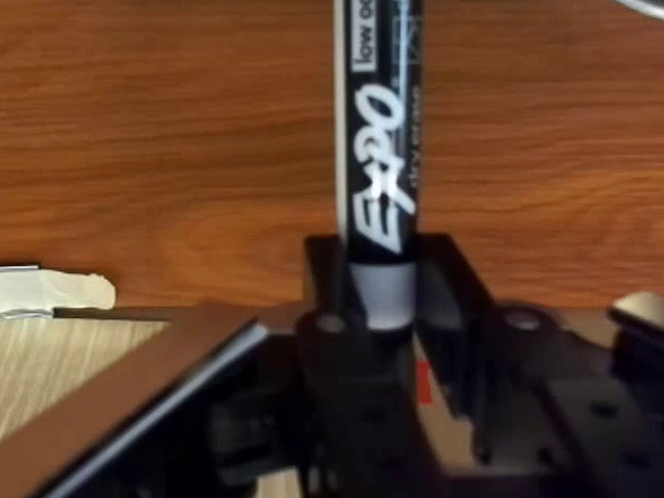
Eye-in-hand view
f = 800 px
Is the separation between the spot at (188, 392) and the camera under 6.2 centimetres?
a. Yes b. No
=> b
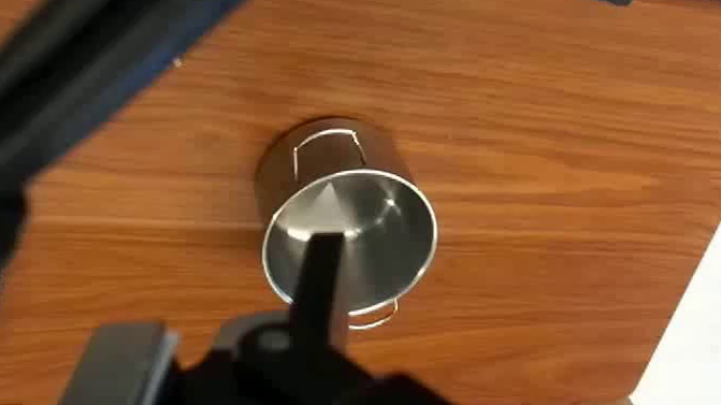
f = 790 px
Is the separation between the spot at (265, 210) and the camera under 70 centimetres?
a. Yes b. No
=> a
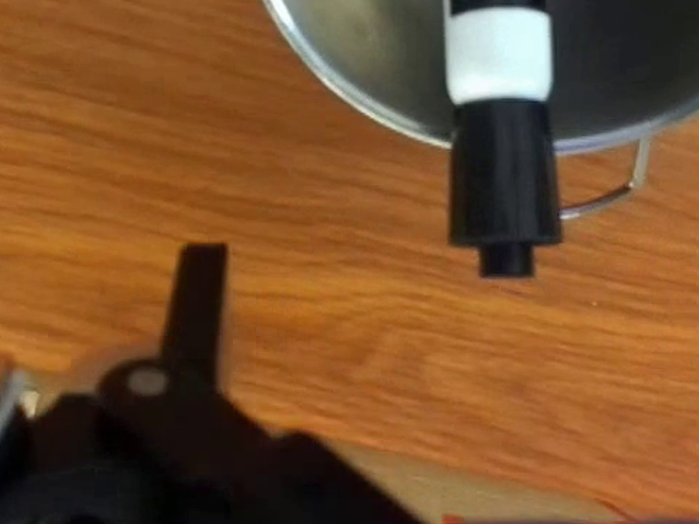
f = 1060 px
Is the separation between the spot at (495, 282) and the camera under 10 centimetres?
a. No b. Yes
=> a
